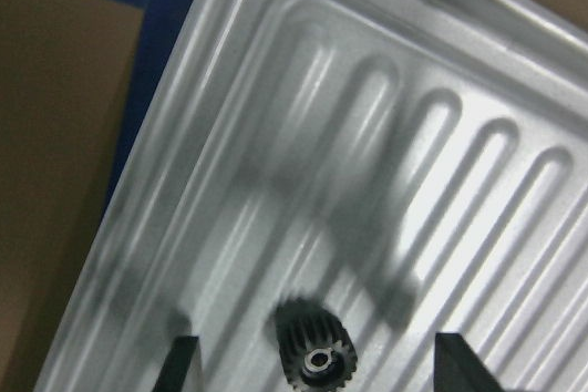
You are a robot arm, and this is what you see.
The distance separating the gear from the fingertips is 0.8 centimetres.
